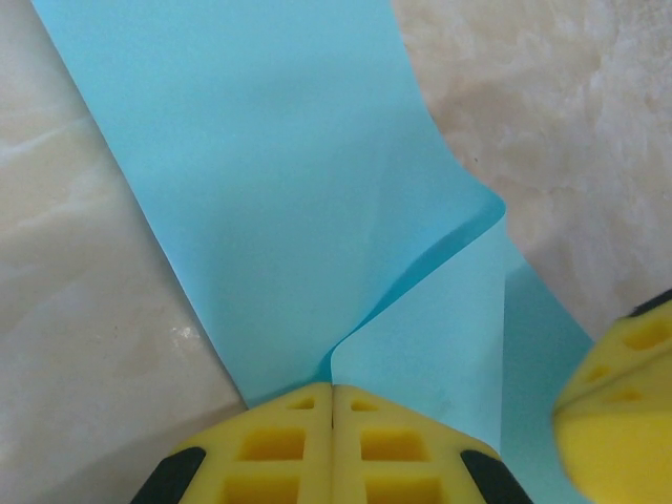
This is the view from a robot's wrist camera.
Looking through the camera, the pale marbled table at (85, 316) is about 3.1 inches away.
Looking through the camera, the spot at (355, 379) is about 3.9 inches away.
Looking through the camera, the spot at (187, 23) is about 4.0 inches away.
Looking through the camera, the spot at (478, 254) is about 5.1 inches away.
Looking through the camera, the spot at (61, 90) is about 3.3 inches away.
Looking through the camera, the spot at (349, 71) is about 4.9 inches away.
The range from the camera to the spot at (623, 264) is 7.0 inches.
